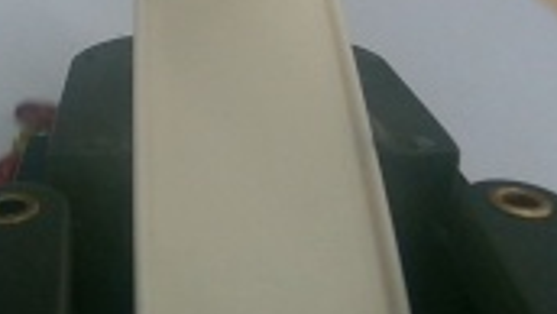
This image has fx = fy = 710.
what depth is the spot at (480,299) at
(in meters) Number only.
0.071
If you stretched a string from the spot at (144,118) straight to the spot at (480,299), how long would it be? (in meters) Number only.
0.039
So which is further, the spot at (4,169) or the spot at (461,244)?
spot at (4,169)
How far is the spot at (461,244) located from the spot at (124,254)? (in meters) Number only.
0.036
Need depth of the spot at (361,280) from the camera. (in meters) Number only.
0.072
